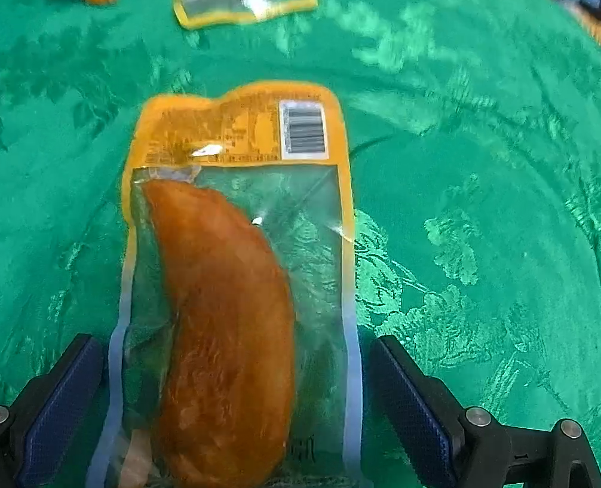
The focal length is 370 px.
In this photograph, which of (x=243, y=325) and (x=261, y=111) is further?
(x=261, y=111)

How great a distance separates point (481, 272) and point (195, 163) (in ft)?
0.410

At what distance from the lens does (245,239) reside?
0.384 ft

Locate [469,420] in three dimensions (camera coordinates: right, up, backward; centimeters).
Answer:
(4.2, -4.1, -7.4)

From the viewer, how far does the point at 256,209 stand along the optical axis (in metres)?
0.133

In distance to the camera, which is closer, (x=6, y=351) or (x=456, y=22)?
(x=6, y=351)

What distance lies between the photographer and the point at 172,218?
11.8cm

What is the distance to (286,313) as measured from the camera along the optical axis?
0.110 meters

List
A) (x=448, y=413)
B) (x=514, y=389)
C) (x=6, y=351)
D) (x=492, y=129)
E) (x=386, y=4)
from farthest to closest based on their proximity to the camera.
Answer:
(x=386, y=4)
(x=492, y=129)
(x=514, y=389)
(x=6, y=351)
(x=448, y=413)

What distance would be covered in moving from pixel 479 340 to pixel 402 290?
0.126 feet

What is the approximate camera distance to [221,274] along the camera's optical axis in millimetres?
108

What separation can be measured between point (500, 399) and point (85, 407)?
0.474 ft

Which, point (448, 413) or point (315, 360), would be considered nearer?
point (448, 413)

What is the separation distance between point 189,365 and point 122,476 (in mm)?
44

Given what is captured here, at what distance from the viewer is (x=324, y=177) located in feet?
0.459

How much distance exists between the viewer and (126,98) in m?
0.160

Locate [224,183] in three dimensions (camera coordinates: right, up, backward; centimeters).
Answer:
(-2.8, 2.3, -13.5)

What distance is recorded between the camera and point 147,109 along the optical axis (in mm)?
156

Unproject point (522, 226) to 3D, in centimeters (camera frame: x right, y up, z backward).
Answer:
(10.9, 0.8, -15.5)

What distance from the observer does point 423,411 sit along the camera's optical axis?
0.080 metres

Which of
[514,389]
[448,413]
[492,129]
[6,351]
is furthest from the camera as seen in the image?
[492,129]

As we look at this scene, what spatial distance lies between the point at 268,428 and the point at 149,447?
0.125ft

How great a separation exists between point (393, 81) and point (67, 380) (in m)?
0.202
